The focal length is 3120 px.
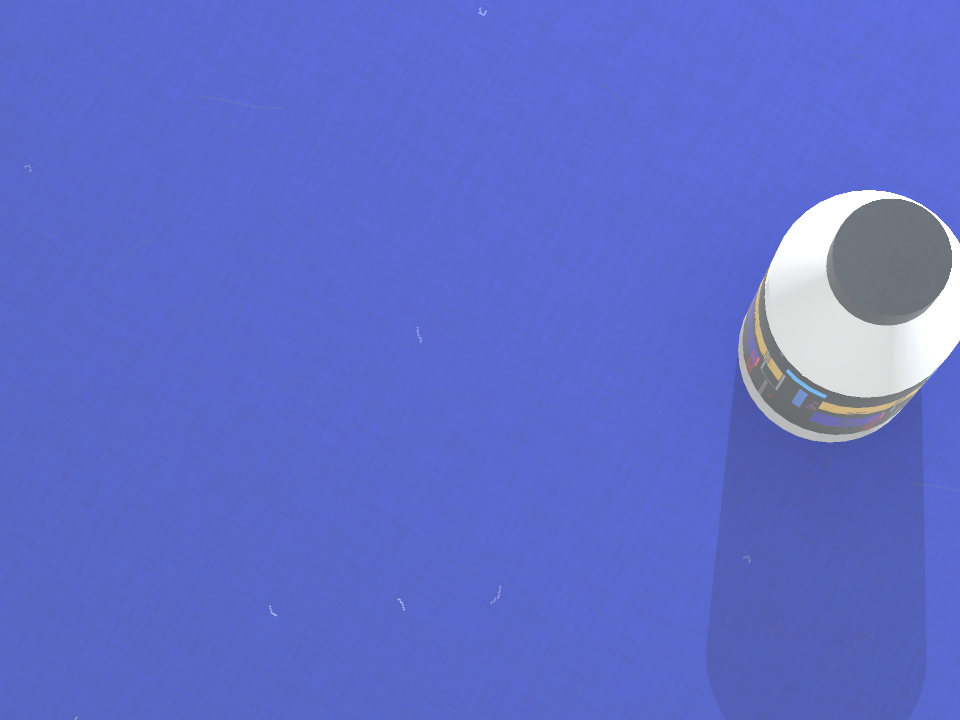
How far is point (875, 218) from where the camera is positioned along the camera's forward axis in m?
0.780

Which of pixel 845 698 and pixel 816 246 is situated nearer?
pixel 816 246

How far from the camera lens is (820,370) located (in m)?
0.814

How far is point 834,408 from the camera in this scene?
0.849 m

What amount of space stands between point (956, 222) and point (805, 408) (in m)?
0.091

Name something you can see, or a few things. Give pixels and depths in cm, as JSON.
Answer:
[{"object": "bottle", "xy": [852, 315], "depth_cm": 79.3}]

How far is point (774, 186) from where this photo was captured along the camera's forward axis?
3.015ft

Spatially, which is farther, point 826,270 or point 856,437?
point 856,437

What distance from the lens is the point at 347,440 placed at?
0.905m

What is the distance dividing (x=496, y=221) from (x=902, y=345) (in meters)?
0.160

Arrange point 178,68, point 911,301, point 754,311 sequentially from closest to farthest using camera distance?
point 911,301, point 754,311, point 178,68

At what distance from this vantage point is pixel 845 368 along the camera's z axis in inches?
31.85

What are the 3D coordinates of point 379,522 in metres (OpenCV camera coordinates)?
(-0.029, 0.047, 0.901)

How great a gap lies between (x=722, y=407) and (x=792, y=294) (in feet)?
0.339

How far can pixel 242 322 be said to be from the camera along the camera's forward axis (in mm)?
911

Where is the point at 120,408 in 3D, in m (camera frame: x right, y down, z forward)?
(-0.104, 0.014, 0.906)

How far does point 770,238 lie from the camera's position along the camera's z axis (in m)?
0.916

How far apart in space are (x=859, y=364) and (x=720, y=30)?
0.158 metres
